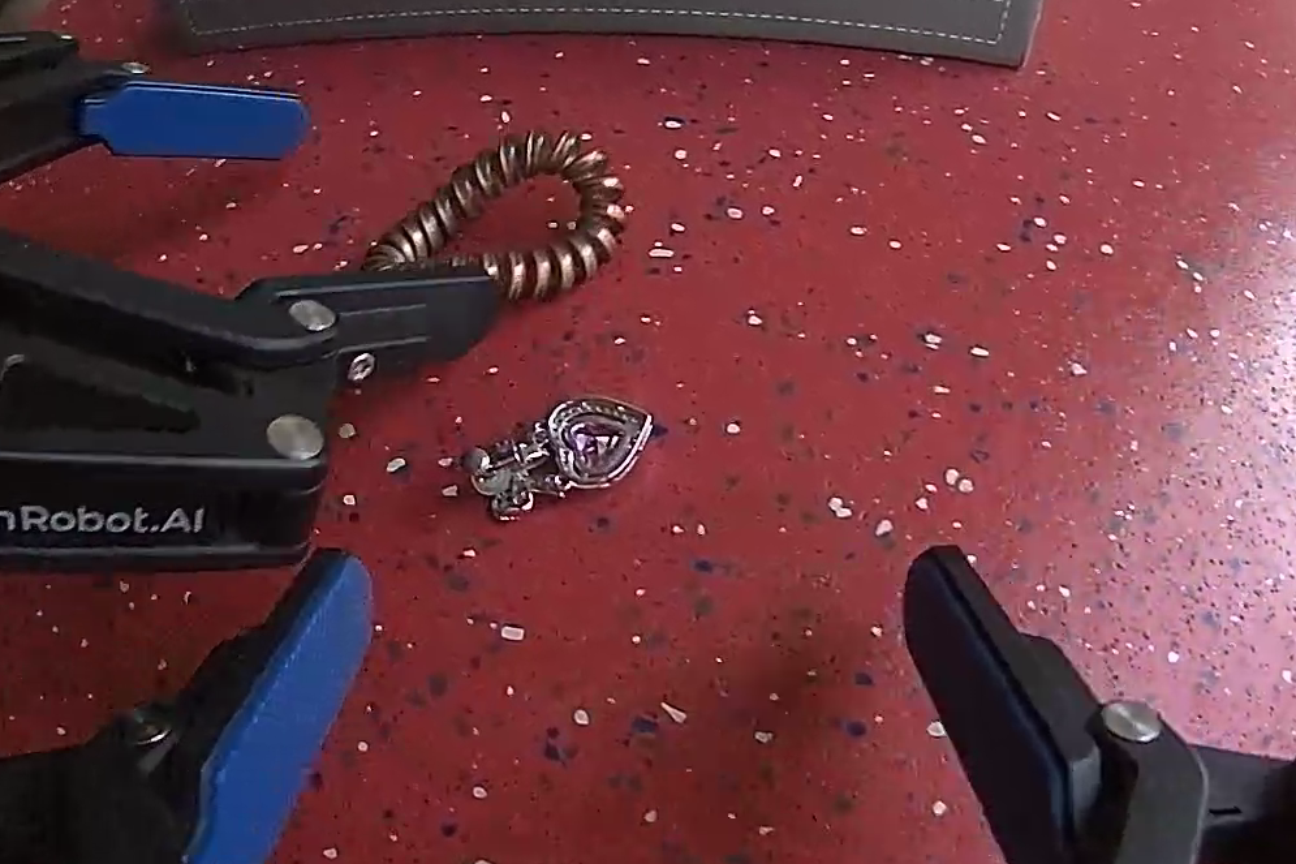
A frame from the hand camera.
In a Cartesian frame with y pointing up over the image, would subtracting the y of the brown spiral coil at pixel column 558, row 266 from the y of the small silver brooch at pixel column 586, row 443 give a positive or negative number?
Negative

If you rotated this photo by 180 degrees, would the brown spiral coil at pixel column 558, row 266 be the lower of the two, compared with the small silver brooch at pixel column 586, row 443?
Yes

